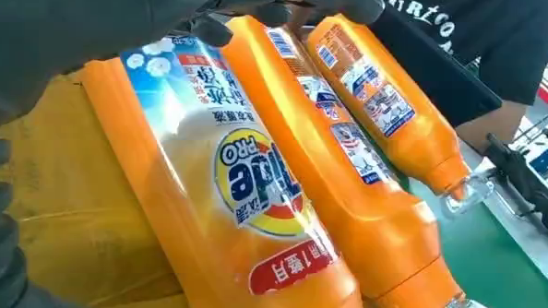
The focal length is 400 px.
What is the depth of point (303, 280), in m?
0.164
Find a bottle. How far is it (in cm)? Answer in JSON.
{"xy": [254, 257], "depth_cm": 16.4}
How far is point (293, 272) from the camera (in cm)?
16.4
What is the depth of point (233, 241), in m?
0.166
